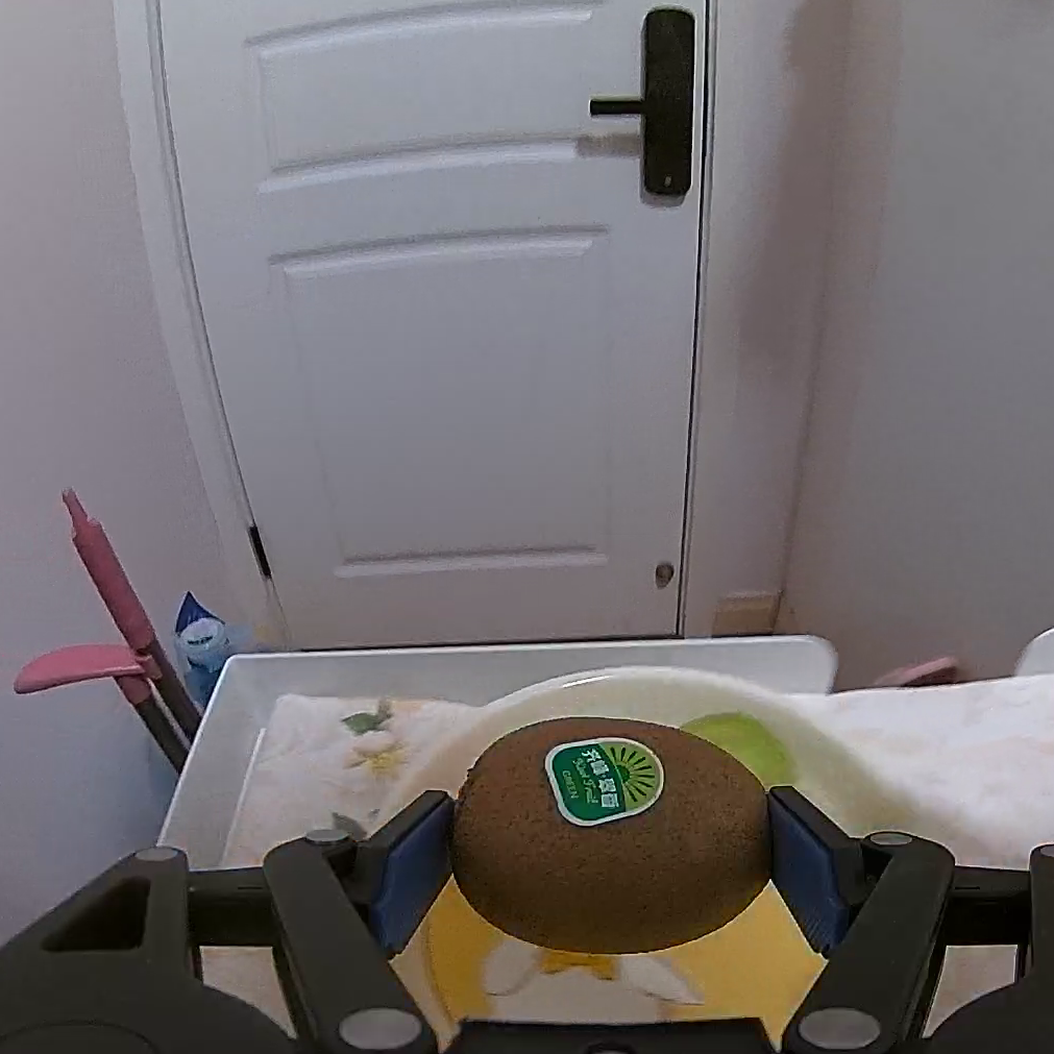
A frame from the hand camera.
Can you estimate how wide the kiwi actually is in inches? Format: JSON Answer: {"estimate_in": 2}
